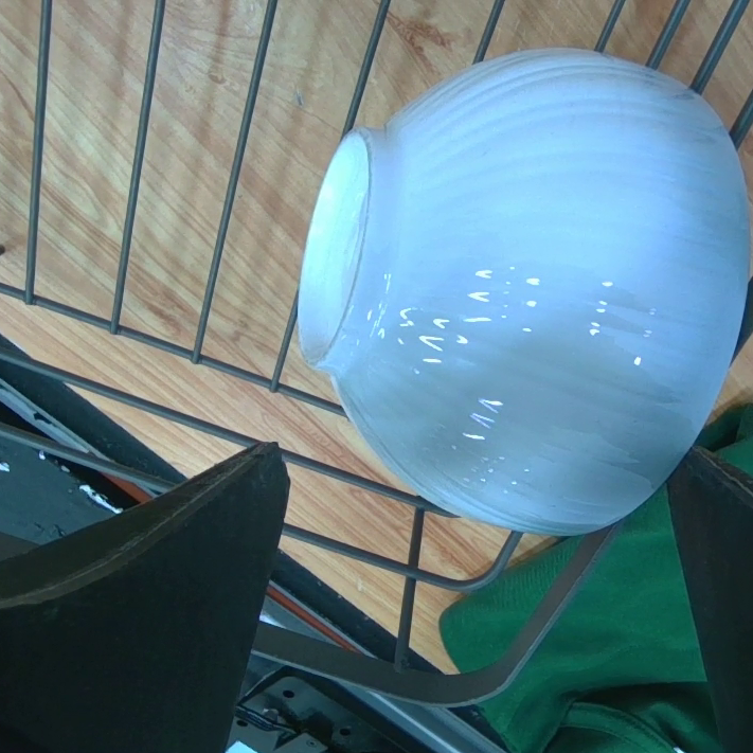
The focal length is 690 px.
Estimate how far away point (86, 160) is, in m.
0.238
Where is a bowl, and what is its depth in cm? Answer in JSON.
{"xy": [539, 286], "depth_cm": 12.1}
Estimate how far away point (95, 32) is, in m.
0.218
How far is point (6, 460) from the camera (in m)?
0.304
